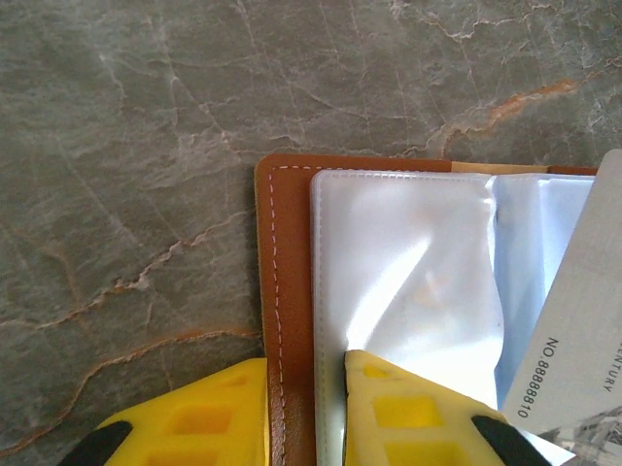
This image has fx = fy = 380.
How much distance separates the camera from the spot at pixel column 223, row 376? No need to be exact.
roughly 8 centimetres
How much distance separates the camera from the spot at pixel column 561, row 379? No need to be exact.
roughly 10 centimetres
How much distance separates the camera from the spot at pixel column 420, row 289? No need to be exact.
roughly 10 centimetres
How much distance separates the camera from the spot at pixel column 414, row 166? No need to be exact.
roughly 11 centimetres
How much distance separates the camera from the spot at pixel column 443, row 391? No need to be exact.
roughly 7 centimetres
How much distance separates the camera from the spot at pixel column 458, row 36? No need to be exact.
roughly 13 centimetres
